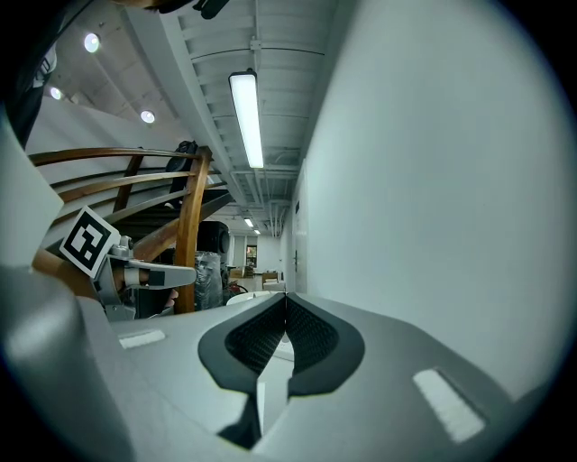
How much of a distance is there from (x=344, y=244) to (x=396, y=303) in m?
0.34

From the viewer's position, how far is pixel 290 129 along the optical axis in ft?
4.64

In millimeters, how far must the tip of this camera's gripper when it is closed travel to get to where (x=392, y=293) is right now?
375

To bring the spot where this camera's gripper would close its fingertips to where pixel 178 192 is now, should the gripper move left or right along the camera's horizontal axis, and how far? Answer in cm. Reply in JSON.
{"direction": "left", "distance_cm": 98.0}

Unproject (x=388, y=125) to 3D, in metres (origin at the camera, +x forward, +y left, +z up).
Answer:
(0.285, -0.291, 0.295)

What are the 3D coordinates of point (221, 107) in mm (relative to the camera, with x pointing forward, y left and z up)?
(1059, 679, 1243)

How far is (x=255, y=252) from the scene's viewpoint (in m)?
4.48

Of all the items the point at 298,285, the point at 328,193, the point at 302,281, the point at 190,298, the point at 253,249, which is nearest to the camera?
the point at 328,193

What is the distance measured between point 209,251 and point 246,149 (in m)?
1.95

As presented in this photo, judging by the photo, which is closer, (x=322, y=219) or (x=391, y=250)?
(x=391, y=250)

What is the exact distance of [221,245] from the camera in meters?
2.54

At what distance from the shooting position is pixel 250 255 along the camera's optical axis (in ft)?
14.62

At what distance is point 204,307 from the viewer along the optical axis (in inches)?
57.69

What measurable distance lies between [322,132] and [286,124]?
30.06 inches

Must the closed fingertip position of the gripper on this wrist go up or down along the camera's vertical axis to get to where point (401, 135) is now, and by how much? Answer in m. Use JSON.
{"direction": "up", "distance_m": 0.291}

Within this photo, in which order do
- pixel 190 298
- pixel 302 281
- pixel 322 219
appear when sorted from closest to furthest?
pixel 322 219
pixel 190 298
pixel 302 281

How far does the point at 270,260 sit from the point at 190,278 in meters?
4.36

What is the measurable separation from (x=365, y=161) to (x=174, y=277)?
23.36 inches

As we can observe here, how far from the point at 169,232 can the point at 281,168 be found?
1.53m

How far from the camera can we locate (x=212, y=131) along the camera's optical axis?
123.1 centimetres

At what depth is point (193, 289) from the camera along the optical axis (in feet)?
3.91

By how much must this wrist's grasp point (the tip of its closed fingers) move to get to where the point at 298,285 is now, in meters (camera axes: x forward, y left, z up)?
(1.627, -0.164, -0.711)

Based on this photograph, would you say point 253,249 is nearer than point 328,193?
No

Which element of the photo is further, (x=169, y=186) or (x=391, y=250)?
(x=169, y=186)

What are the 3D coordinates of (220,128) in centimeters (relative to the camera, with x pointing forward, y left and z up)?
(132.7, 79.5, 118.8)

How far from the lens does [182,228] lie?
1171 mm

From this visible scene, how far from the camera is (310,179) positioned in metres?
1.19
